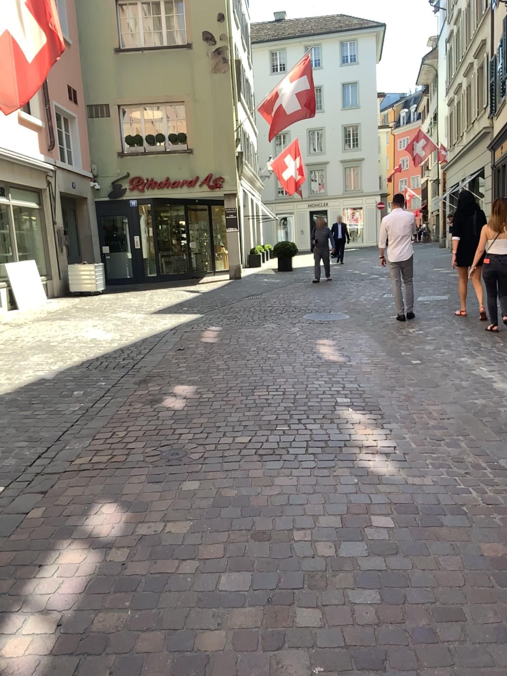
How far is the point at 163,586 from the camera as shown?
2.18m

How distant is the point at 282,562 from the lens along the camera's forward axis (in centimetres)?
230

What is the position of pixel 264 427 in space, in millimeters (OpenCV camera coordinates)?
(65, 629, 3879)

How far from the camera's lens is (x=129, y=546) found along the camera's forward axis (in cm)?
249

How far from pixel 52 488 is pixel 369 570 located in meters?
1.84

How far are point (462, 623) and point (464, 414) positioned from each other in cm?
228

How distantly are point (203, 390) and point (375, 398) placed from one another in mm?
1451

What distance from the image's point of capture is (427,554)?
7.59ft

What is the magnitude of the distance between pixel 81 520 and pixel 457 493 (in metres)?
1.86

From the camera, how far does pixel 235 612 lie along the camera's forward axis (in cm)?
200

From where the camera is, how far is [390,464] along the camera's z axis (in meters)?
3.20

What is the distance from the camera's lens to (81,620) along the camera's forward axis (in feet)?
6.61

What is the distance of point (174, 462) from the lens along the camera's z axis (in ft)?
11.1

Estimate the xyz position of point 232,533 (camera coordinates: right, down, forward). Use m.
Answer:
(-0.10, 0.89, 2.54)

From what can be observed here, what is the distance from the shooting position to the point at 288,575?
7.24 ft

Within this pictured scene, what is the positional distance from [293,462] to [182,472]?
64 cm

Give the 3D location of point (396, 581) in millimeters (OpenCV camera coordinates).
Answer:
(537, 929, 2146)
